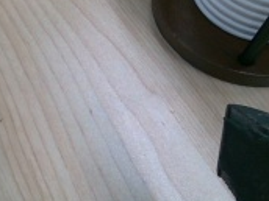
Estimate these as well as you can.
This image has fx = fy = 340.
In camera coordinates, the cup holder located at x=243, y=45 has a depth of 7 inches.
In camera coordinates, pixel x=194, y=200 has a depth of 6 inches.
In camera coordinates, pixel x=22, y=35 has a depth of 8 inches.
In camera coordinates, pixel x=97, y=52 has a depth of 8 inches.
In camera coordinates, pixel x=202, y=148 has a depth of 7 inches.
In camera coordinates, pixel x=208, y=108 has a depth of 7 inches.
